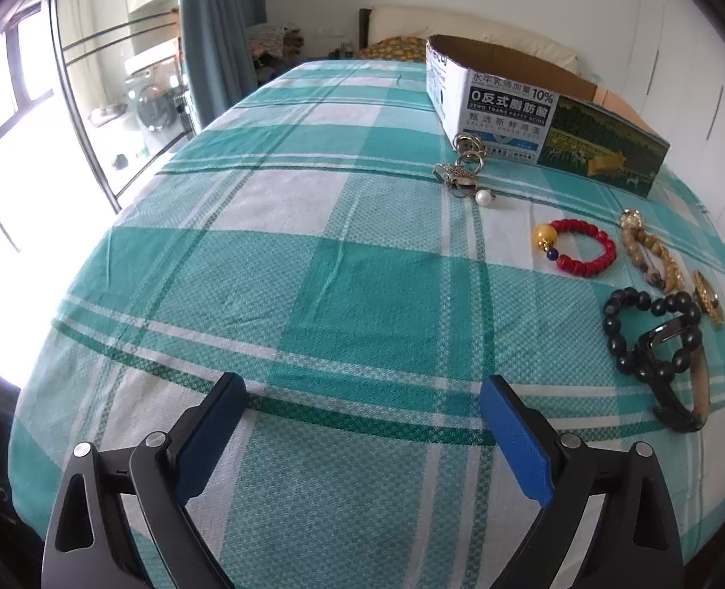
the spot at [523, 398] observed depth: 11.0 centimetres
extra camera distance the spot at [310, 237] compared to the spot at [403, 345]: 3.9 centimetres
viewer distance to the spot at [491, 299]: 14.1 centimetres
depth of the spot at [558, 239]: 17.1 centimetres
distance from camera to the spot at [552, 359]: 12.0 centimetres
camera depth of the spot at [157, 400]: 10.6 centimetres
